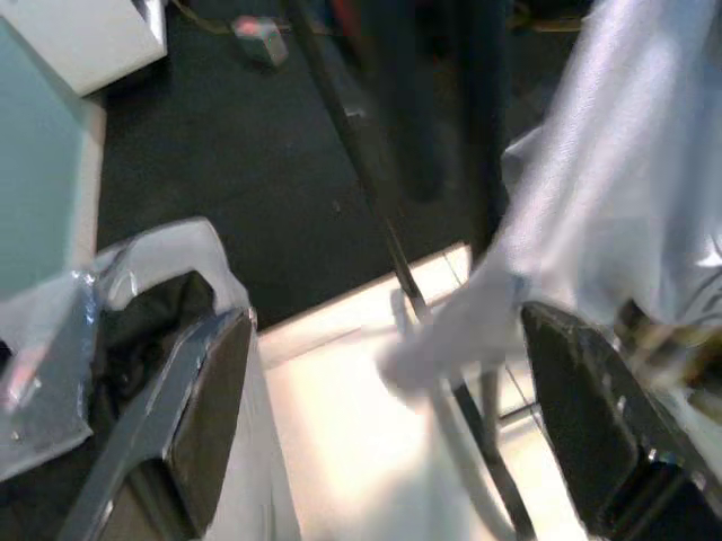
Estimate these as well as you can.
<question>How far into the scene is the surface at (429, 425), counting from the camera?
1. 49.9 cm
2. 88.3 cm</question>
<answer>2</answer>
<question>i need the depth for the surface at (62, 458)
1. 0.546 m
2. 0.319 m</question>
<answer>1</answer>
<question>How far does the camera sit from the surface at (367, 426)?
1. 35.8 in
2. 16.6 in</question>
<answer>1</answer>
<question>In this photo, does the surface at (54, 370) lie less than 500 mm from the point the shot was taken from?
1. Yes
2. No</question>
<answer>2</answer>
